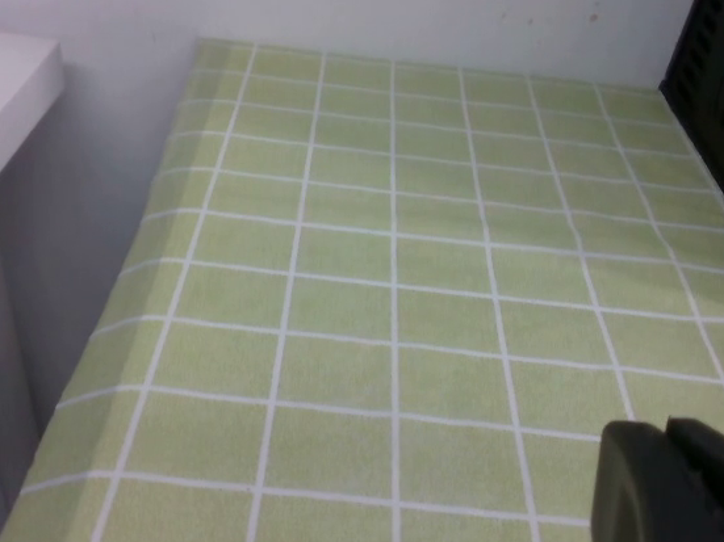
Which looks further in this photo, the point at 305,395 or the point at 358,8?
the point at 358,8

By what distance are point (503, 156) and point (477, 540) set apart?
28.1 centimetres

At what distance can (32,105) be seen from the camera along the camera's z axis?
540mm

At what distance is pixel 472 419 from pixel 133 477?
0.130 m

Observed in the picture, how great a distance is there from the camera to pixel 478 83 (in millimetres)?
580

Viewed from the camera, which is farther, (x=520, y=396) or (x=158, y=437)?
(x=520, y=396)

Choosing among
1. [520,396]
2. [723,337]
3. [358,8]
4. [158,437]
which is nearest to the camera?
[158,437]

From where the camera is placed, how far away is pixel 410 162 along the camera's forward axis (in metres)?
0.478

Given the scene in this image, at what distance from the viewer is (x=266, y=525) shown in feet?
0.877

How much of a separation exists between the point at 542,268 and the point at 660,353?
72mm

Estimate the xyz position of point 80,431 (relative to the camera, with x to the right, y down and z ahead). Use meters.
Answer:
(-0.103, 0.059, 0.294)

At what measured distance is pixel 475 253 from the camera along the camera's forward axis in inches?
16.15

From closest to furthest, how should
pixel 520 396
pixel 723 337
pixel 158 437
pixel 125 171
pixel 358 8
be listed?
pixel 158 437 → pixel 520 396 → pixel 723 337 → pixel 358 8 → pixel 125 171

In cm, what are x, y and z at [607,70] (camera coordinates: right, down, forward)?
(18.2, -14.9, 59.8)

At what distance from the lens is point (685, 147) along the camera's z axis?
21.14 inches

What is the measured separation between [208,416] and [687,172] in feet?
1.169

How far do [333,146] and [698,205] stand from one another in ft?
0.723

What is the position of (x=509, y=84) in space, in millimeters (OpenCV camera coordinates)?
(107, -136, 583)

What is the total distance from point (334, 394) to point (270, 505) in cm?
5.9

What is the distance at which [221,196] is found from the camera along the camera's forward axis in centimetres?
42.7

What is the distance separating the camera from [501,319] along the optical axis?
1.217 ft

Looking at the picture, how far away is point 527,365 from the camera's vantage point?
34.8 centimetres

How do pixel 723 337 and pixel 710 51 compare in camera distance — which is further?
pixel 710 51
